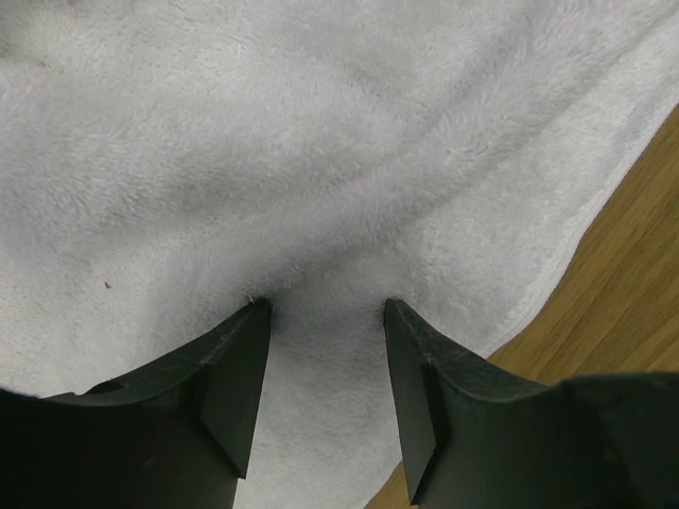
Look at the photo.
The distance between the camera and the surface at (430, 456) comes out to 7 centimetres.
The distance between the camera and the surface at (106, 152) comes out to 12 centimetres.
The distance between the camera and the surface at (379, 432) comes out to 17 centimetres.
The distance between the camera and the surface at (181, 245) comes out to 14 centimetres.
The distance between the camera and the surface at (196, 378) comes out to 8 centimetres.
